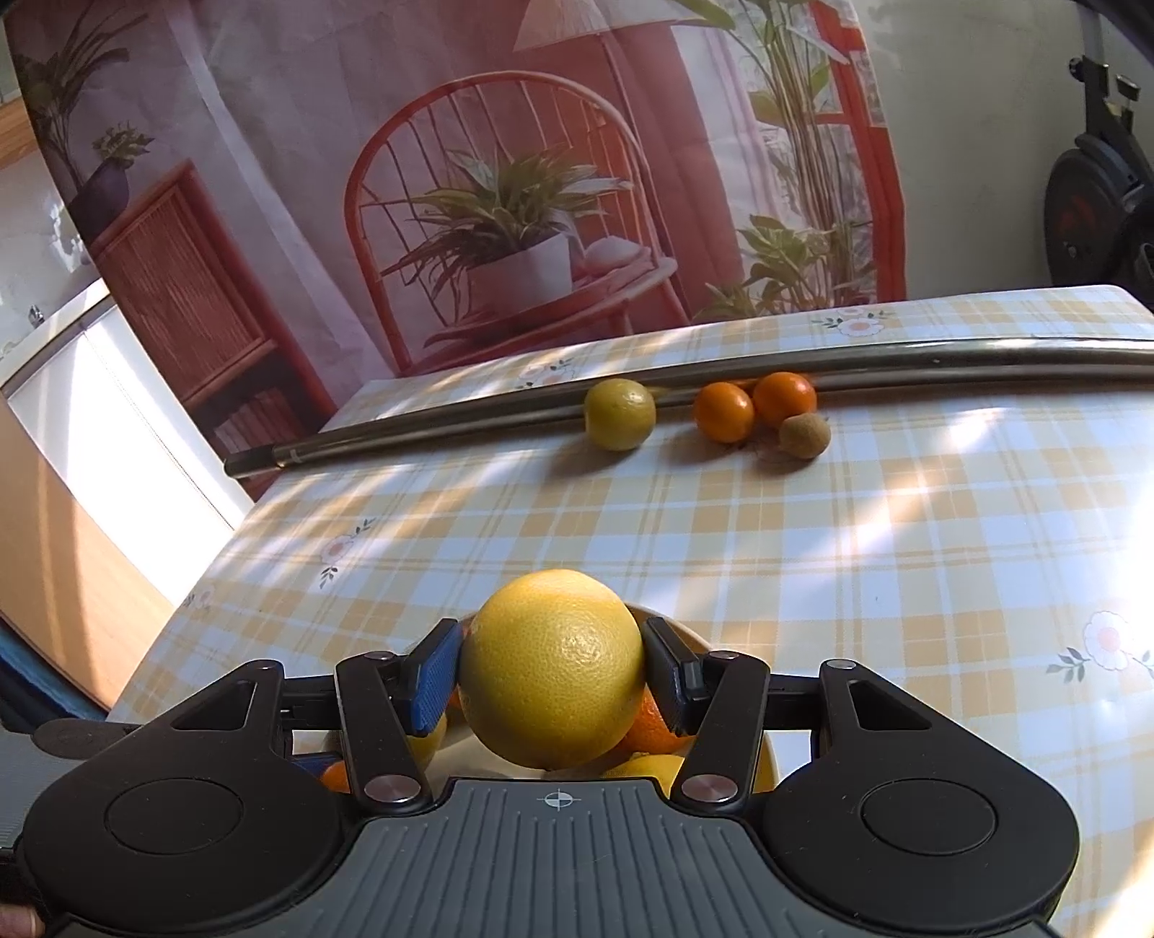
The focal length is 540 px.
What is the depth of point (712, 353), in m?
0.411
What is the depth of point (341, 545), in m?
0.399
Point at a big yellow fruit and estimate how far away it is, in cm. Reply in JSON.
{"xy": [550, 675], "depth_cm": 11.5}
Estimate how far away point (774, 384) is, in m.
0.296
